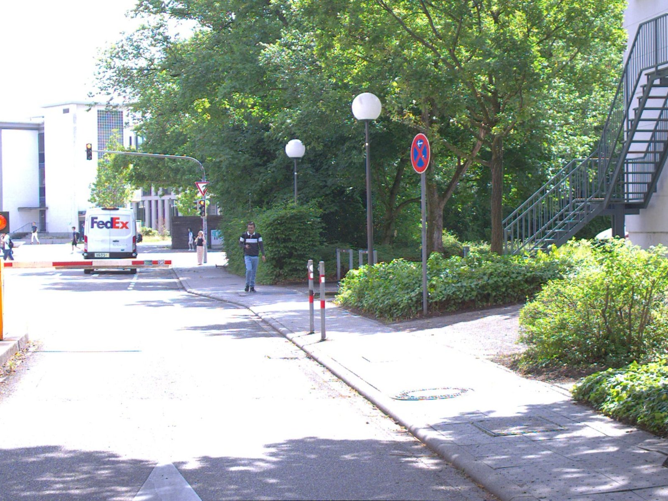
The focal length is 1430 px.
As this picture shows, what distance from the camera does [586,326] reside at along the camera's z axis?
519 inches

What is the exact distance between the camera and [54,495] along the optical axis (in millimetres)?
8026

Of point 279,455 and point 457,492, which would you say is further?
point 279,455

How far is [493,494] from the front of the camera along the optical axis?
8061mm

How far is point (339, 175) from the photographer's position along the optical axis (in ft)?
148

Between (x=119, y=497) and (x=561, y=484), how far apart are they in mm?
2487

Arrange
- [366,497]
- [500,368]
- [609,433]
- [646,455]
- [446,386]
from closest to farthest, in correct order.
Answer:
1. [366,497]
2. [646,455]
3. [609,433]
4. [446,386]
5. [500,368]

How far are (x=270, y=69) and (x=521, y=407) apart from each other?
3296cm

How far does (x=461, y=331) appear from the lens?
19273 millimetres

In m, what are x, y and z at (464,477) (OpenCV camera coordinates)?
(0.79, 1.36, 8.66)

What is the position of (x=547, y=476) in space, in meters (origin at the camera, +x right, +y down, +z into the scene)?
(1.23, 1.29, 8.26)

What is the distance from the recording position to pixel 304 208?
39.0 metres

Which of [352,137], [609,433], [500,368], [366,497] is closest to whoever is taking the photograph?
[366,497]

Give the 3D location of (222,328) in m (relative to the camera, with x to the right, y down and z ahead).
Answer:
(-1.76, 1.22, 22.63)

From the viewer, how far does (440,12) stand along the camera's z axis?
25.0 meters

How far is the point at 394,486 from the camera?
27.5ft

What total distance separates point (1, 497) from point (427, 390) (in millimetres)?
5665

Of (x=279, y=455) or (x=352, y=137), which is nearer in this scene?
(x=279, y=455)

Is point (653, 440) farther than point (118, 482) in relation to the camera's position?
Yes

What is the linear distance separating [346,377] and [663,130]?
17.3 m

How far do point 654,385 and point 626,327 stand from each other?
243 cm

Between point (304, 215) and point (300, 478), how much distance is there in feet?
97.7

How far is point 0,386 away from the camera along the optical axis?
13.3 meters
